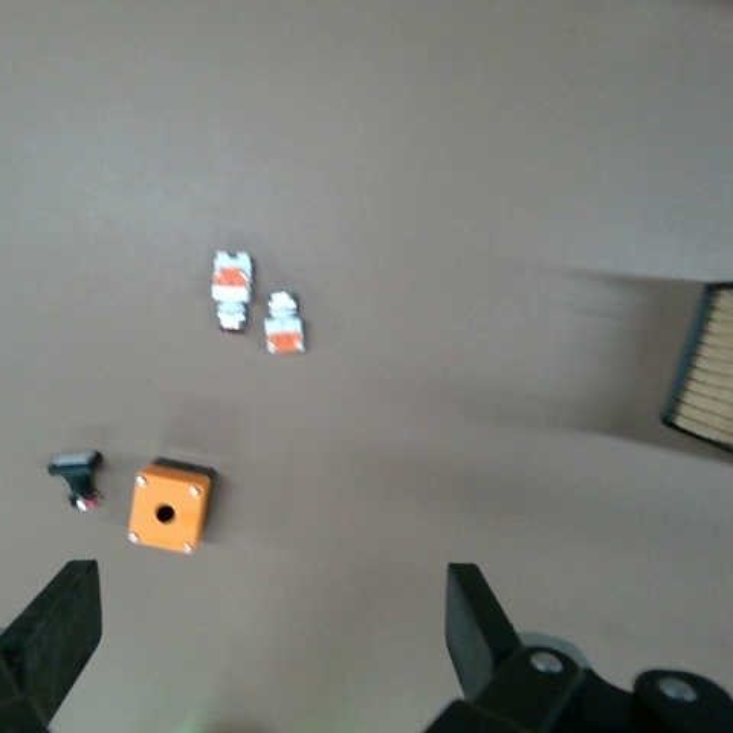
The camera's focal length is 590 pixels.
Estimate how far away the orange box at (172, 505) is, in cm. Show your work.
True size ≈ 7.7 cm
Edges: (133, 497), (205, 512)
Apparent size = √((205 − 133)² + (512 − 497)²) = 74 px
Distance = focal length × true size / apparent size = 590 × 7.7 / 74 = 61.4 cm
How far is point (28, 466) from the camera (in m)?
0.687
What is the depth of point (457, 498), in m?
0.667
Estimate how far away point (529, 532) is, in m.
0.668
